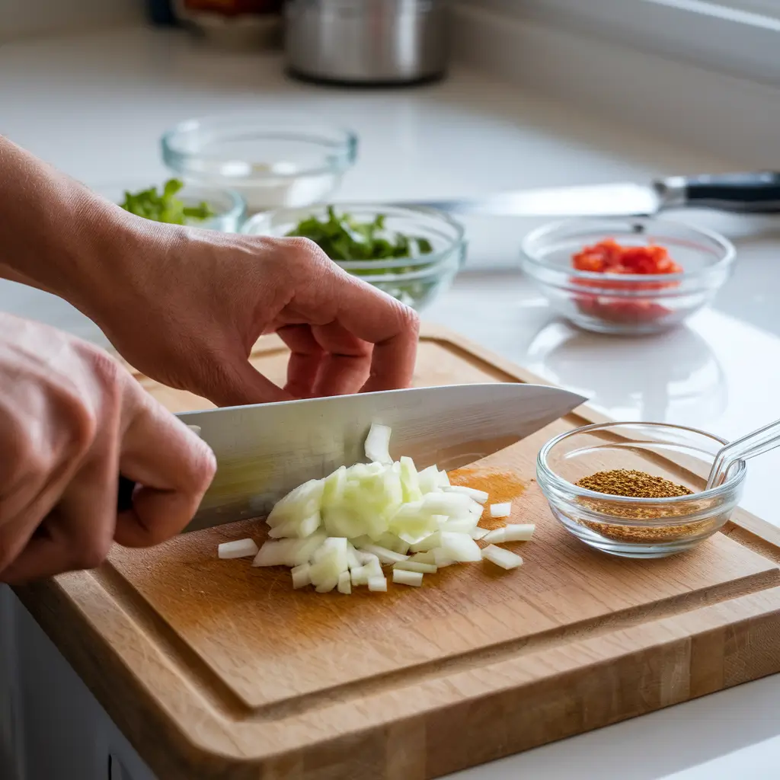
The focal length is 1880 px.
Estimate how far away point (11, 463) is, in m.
0.65
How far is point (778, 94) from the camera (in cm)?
131.3
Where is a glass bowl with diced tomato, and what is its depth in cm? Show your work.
Position in the image: (627, 270)
Edges: (522, 269), (730, 272)
Span in the image = √((730 - 522)² + (272 - 269)²) = 208 px
Actual span ≈ 11.5 cm
Distance from the camera = focal length × actual span / span in the image = 1880 × 11.5 / 208 = 103.9 cm
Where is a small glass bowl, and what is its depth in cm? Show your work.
Position in the image: (388, 271)
Edges: (251, 217), (461, 265)
Span in the image = √((461 - 251)² + (265 - 217)²) = 215 px
Actual span ≈ 12.1 cm
Distance from the camera = focal length × actual span / span in the image = 1880 × 12.1 / 215 = 105.8 cm
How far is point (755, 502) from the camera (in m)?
0.85
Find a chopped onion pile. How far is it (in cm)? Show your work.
Position in the image: (378, 525)
Edges: (219, 546), (530, 525)
Span in the image = √((530 - 219)² + (546 - 525)²) = 312 px
Actual span ≈ 13.1 cm
Distance from the camera = focal length × actual span / span in the image = 1880 × 13.1 / 312 = 78.9 cm
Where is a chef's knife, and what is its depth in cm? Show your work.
Position in the image: (342, 433)
Edges: (120, 486), (585, 398)
Span in the image = √((585 - 120)² + (486 - 398)²) = 473 px
Actual span ≈ 20.7 cm
Distance from the camera = focal length × actual span / span in the image = 1880 × 20.7 / 473 = 82.3 cm
